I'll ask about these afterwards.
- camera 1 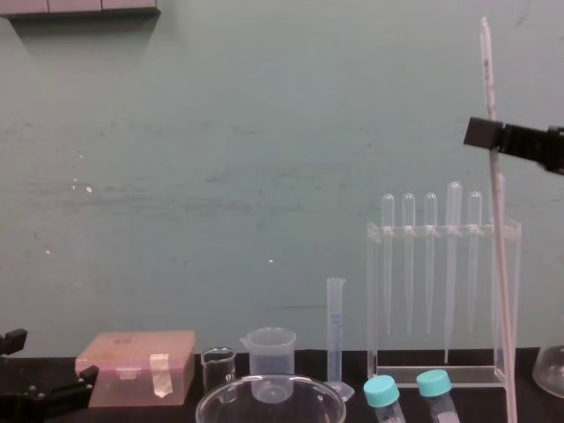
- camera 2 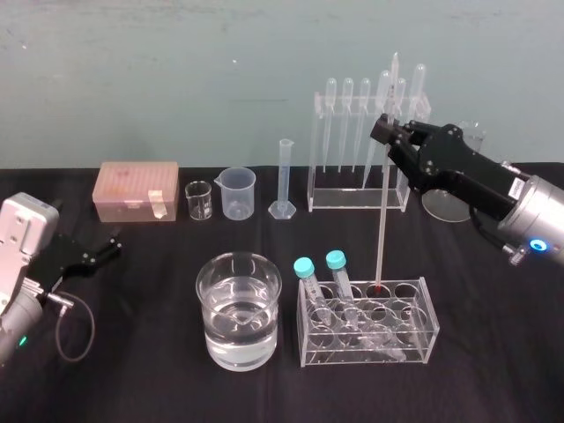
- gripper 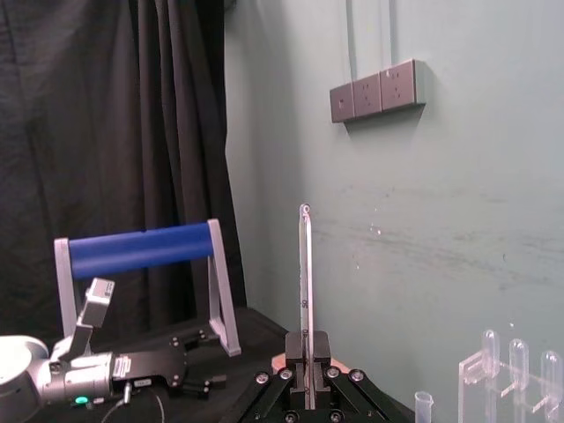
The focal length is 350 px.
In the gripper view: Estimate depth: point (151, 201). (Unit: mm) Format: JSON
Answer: {"value_mm": 1164}
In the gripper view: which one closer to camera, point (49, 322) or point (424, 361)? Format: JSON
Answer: {"value": "point (424, 361)"}
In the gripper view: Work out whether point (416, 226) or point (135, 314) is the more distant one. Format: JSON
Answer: {"value": "point (135, 314)"}
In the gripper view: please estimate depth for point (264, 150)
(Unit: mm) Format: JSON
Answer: {"value_mm": 1313}
